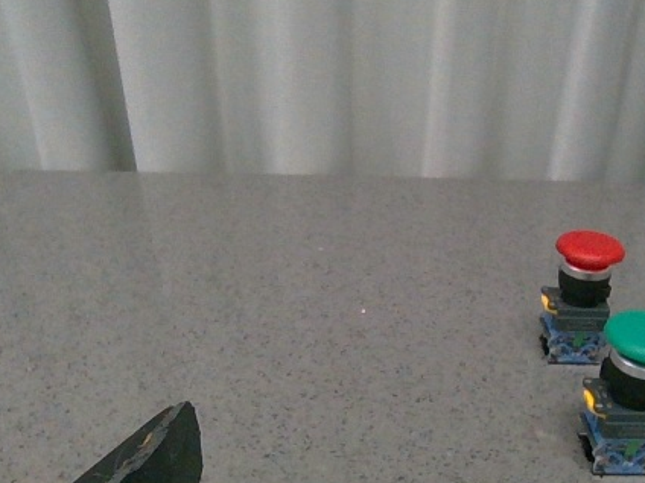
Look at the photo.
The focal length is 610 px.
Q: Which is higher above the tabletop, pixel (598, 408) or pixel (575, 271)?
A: It's pixel (575, 271).
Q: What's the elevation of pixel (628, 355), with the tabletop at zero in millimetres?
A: Its height is 70 mm.
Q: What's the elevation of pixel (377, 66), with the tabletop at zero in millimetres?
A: Its height is 117 mm.
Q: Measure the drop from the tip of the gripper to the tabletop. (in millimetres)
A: The drop is 157 mm.
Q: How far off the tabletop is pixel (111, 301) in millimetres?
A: It's 0 mm up.
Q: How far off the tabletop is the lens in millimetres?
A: The camera is at 223 mm.
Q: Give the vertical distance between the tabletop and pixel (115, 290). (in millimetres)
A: Its height is 0 mm.
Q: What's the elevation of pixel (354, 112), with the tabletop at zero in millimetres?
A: It's 68 mm up.
